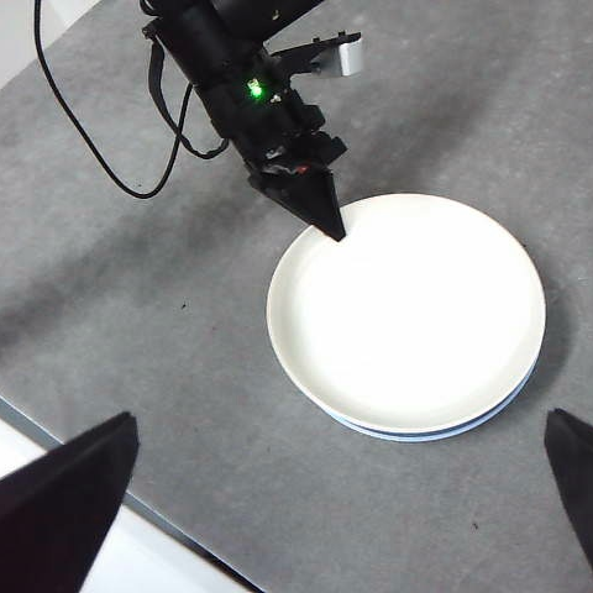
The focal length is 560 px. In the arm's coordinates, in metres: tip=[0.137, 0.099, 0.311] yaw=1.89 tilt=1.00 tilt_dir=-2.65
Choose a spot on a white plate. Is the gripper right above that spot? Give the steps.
White plate: pixel (407, 309)
Going straight down, the gripper lands: below the image
Gap right in the image ≈ -0.011 m
Gap up in the image ≈ 0.202 m
Image right, in the arm's axes = (cos(yaw), sin(yaw)) = (cos(1.89), sin(1.89)) = (-0.314, 0.949)
Image up, in the arm's axes = (-sin(yaw), cos(yaw)) = (-0.949, -0.314)
Move = gap right * image right + gap up * image up = -0.011 * (-0.314, 0.949) + 0.202 * (-0.949, -0.314) = (-0.188, -0.074) m
Goal = tip + move = (0.137, 0.099) + (-0.188, -0.074) = (-0.051, 0.025) m
Length of the move = sqrt((-0.188)^2 + (-0.074)^2) = 0.202 m
Lined up (within 0.02 m)? 0.202 >= 0.02, so no
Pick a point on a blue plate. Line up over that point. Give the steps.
Blue plate: pixel (430, 436)
Going straight down, the gripper lands: below the image
Gap right in the image ≈ -0.002 m
Gap up in the image ≈ 0.096 m
Image right, in the arm's axes = (cos(yaw), sin(yaw)) = (cos(1.89), sin(1.89)) = (-0.314, 0.949)
Image up, in the arm's axes = (-sin(yaw), cos(yaw)) = (-0.949, -0.314)
Move = gap right * image right + gap up * image up = -0.002 * (-0.314, 0.949) + 0.096 * (-0.949, -0.314) = (-0.090, -0.032) m
Goal = tip + move = (0.137, 0.099) + (-0.090, -0.032) = (0.047, 0.067) m
Length of the move = sqrt((-0.090)^2 + (-0.032)^2) = 0.096 m
Already lined up (within 0.02 m)? 0.096 >= 0.02, so no
